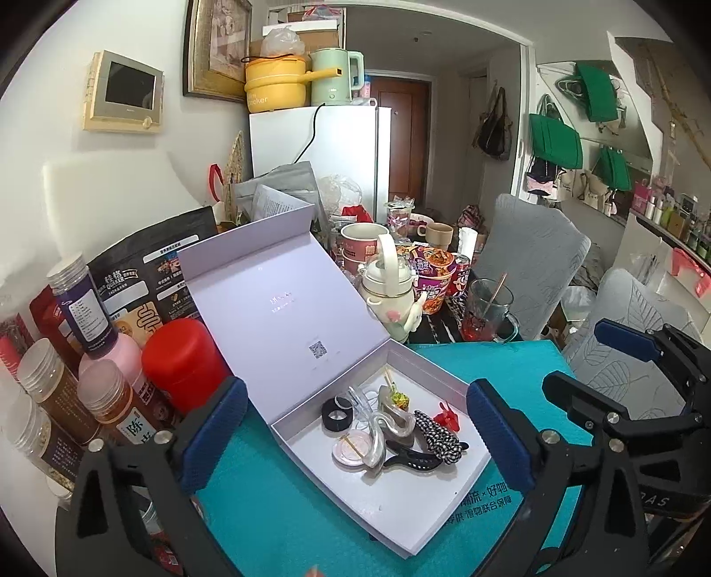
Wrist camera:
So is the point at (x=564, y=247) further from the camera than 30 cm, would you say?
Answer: Yes.
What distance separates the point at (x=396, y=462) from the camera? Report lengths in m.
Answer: Around 0.292 m.
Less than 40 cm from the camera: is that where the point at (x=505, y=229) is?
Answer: No.
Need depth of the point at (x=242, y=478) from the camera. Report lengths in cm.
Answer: Around 27.4 cm.
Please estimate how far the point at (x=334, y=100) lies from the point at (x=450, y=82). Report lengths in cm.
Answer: Around 281.0 cm.
